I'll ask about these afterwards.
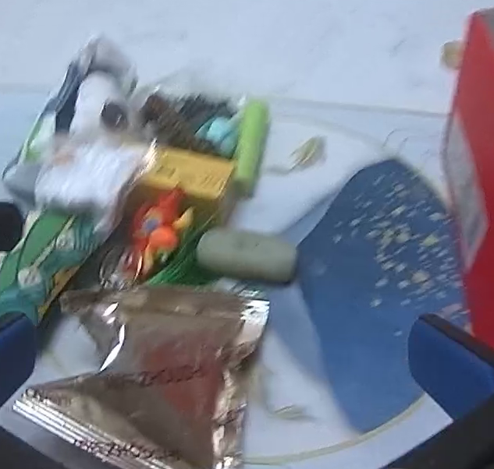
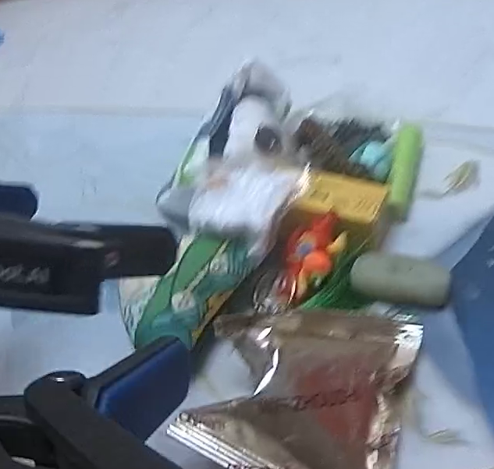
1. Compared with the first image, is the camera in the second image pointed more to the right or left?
Left
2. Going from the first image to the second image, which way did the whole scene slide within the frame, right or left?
Right
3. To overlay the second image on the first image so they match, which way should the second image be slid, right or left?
Left
